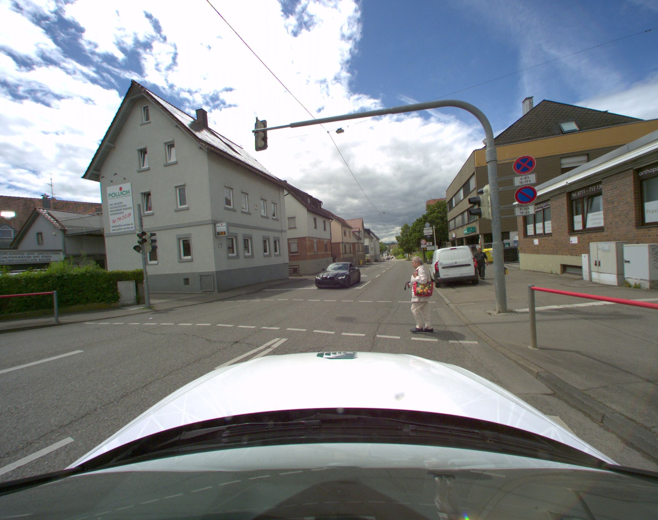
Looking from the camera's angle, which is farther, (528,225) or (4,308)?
(528,225)

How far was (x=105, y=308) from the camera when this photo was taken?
1025 cm

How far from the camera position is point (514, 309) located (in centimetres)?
596

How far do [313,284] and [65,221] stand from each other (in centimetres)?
1889

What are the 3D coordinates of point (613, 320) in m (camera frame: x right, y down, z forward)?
(5.12, 1.12, 4.51)

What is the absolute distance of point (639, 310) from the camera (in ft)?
16.2

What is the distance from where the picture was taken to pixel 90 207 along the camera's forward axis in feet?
133

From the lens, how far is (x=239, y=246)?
16.6 metres

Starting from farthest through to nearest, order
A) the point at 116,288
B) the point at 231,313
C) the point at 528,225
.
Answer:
the point at 528,225 → the point at 116,288 → the point at 231,313

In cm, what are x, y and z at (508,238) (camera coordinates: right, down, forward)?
(1638, -189, 2314)

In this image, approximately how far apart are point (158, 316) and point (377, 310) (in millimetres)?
7296

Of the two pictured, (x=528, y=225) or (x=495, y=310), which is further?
(x=528, y=225)

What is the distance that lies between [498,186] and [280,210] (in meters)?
18.8

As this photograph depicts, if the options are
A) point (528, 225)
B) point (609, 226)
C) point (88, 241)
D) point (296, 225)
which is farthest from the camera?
point (296, 225)

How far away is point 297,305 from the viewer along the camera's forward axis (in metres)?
8.61

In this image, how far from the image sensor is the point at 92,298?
996 centimetres

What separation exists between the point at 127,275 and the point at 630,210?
1879 centimetres

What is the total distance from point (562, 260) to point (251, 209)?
18371 millimetres

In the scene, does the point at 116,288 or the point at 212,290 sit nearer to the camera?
the point at 116,288

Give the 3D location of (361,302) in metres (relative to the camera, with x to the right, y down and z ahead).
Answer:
(1.00, 1.54, 8.83)

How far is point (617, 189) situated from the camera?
8225mm

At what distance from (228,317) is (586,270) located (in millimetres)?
12832

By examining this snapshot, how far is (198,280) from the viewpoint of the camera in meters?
14.7
